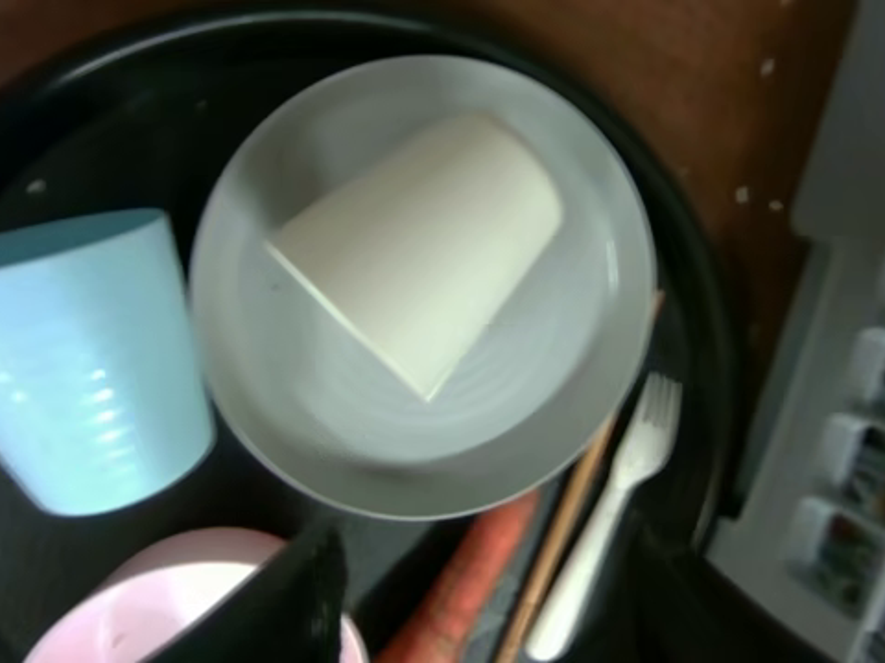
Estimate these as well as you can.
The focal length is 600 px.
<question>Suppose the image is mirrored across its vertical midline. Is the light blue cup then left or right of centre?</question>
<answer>right</answer>
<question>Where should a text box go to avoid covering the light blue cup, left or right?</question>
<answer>right</answer>
